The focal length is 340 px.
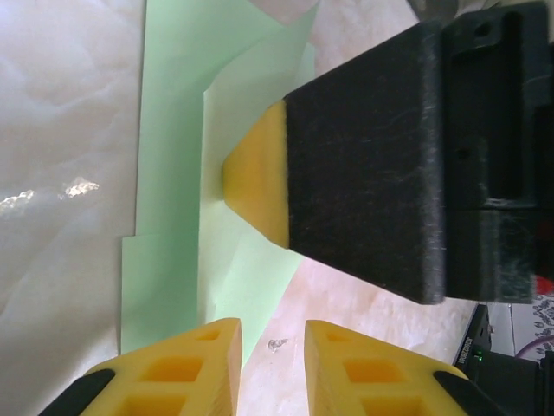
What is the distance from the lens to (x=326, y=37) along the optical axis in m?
0.19

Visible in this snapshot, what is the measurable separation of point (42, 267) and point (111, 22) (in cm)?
7.3

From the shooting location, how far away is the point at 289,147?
0.245 feet

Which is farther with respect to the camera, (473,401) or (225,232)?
(225,232)

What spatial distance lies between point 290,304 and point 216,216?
0.06 meters

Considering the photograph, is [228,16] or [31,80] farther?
[228,16]

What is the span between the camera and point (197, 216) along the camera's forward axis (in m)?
0.12

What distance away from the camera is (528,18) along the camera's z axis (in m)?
0.06

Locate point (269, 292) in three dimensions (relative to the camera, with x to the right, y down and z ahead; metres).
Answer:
(-0.001, 0.036, 0.150)

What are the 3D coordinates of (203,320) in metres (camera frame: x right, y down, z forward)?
(-0.025, 0.040, 0.123)

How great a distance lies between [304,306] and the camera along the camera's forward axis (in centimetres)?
16.8

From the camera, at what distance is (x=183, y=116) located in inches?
4.66

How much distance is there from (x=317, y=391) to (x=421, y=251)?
0.04 meters

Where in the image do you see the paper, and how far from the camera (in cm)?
(173, 172), 11.5 cm

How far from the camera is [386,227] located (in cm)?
6.4

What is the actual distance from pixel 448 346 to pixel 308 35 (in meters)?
0.33

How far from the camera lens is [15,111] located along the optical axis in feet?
0.27

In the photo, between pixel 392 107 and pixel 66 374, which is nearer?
pixel 392 107
